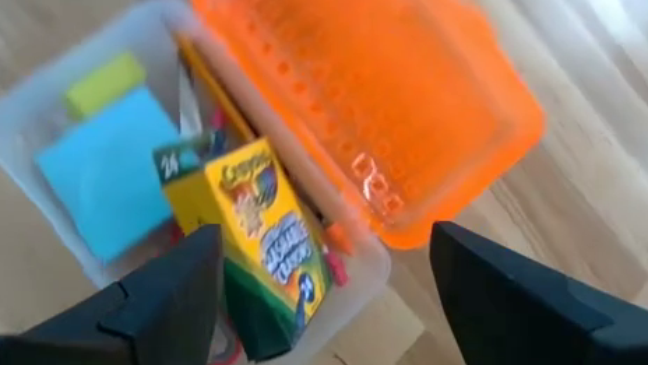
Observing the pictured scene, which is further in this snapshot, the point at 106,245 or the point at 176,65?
the point at 176,65

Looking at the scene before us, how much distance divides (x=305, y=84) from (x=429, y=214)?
0.126 metres

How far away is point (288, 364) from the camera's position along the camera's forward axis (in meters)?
0.289

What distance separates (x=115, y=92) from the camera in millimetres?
254

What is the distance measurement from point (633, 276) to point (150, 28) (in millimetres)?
407

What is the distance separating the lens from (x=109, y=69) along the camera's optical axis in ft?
0.837

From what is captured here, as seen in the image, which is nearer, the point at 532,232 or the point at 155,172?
the point at 155,172

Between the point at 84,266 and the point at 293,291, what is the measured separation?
0.124 meters

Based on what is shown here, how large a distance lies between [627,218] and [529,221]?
0.313 ft

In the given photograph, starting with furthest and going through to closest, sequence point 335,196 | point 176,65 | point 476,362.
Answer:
point 335,196, point 176,65, point 476,362

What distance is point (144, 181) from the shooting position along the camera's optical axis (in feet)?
0.809

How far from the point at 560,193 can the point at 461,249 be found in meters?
0.312

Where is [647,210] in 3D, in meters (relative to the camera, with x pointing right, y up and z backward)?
(0.264, -0.022, -0.391)

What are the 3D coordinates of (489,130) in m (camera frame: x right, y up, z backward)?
(0.121, 0.038, -0.341)

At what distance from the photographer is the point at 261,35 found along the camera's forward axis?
29.2cm

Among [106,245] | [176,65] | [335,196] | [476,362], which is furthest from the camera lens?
[335,196]

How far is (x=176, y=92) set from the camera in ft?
0.887

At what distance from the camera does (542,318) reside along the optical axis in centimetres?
7.0

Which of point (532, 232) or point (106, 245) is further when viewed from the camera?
point (532, 232)

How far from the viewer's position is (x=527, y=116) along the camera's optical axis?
34.3 cm

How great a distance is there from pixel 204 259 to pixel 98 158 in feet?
0.634

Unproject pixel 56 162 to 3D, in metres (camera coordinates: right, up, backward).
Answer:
(-0.149, 0.011, -0.240)

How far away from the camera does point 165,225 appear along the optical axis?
0.875 feet
